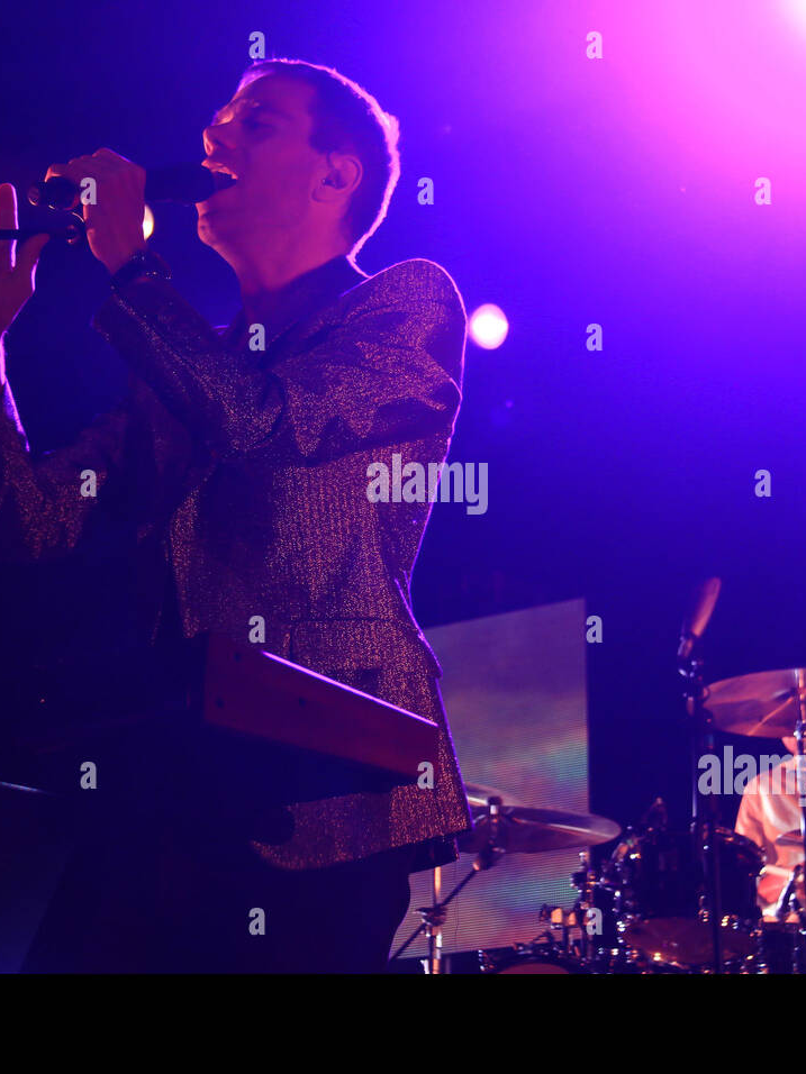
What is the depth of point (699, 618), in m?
3.42
